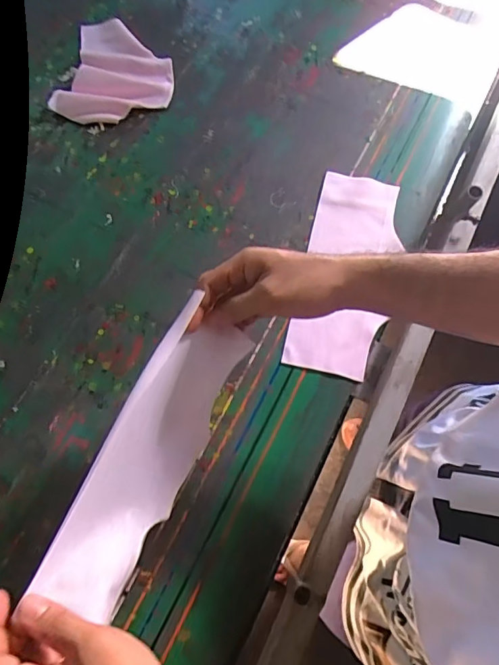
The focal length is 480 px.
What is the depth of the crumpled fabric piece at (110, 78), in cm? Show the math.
Edges: (51, 94), (173, 94)
True size: about 17.9 cm
Apparent size = 173 - 51 = 122 px
Depth = focal length * true size / apparent size = 480 * 17.9 / 122 = 70.4 cm
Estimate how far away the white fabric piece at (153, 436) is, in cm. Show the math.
Edges: (204, 293), (42, 597)
True size: about 31.0 cm
Apparent size = sqrt((204 - 42)^2 + (597 - 293)^2) = 344 px
Depth = focal length * true size / apparent size = 480 * 31.0 / 344 = 43.3 cm
